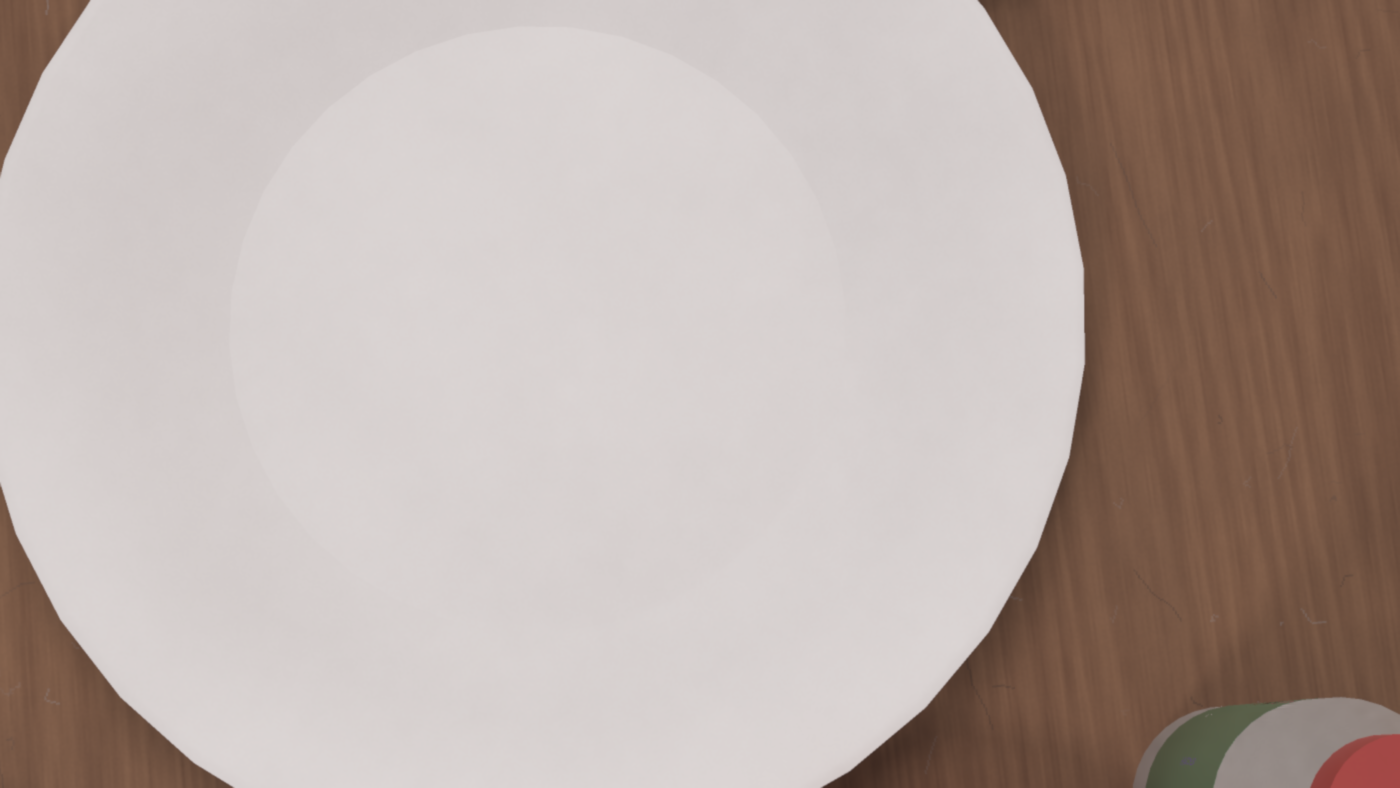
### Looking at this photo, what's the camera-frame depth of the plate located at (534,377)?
Approx. 0.550 m

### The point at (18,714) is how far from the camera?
Approx. 0.541 m

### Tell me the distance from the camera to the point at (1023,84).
Approx. 0.542 m

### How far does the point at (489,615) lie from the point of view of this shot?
Approx. 0.541 m

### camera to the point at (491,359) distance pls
Approx. 0.551 m

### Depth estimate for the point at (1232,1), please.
Approx. 0.571 m

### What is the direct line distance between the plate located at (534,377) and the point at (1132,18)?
Approx. 0.171 m

